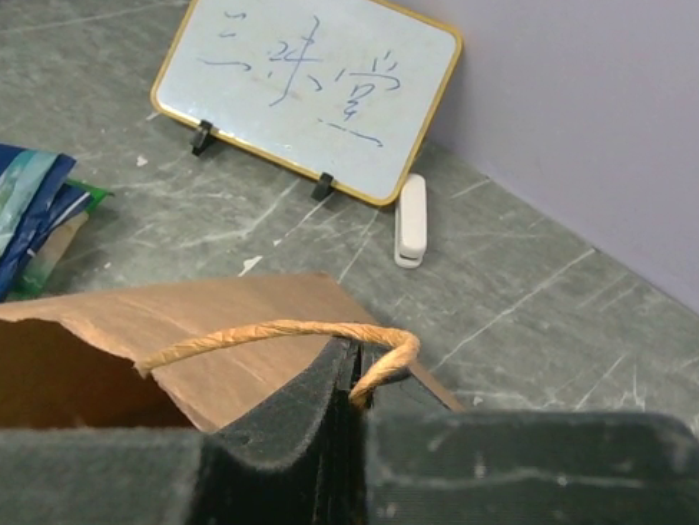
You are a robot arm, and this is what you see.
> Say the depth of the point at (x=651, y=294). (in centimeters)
About 62.2 centimetres
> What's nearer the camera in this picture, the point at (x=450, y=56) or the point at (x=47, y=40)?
The point at (x=450, y=56)
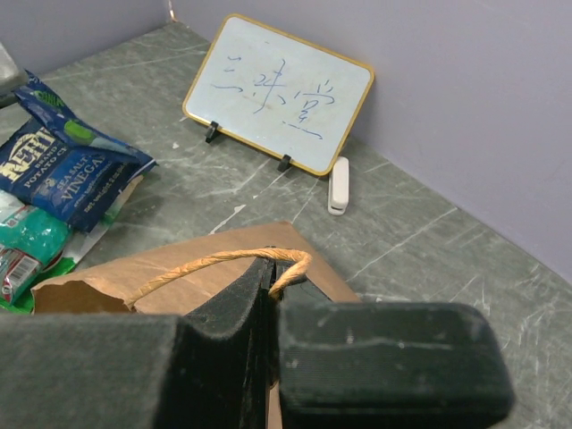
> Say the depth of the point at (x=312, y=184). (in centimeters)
About 62.7 centimetres
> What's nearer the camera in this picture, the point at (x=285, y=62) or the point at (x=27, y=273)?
The point at (x=27, y=273)
